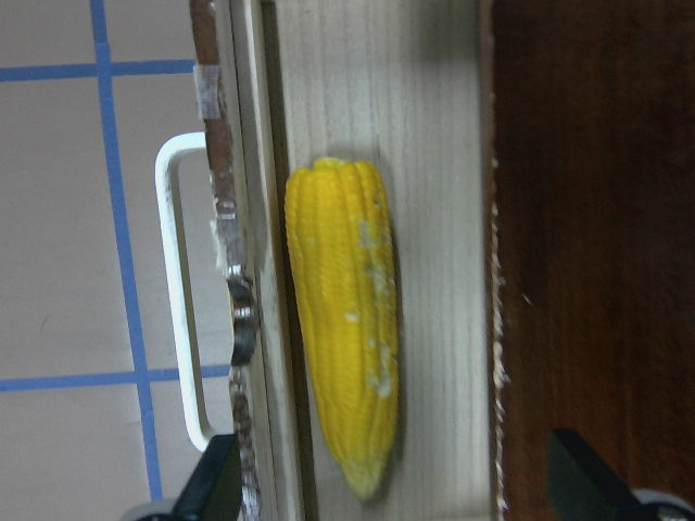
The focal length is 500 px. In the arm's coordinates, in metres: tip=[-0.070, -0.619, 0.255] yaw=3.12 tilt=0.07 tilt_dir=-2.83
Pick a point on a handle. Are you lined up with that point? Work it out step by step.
Handle: pixel (187, 143)
Spot straight below the gripper: (364, 361)
Error right in the picture ≈ -0.083 m
Error up in the picture ≈ 0.108 m
Picture right, in the arm's axes = (cos(yaw), sin(yaw)) = (cos(3.12), sin(3.12)) = (-1.000, 0.022)
Picture up, in the arm's axes = (-sin(yaw), cos(yaw)) = (-0.022, -1.000)
Move = error right × picture right + error up × picture up = -0.083 × (-1.000, 0.022) + 0.108 × (-0.022, -1.000) = (0.081, -0.110) m
Goal = tip + move = (-0.070, -0.619) + (0.081, -0.110) = (0.011, -0.729) m
Length of the move = √(0.081² + (-0.110)²) = 0.137 m
Lined up (within 0.02 m)? 0.137 ≥ 0.02, so no
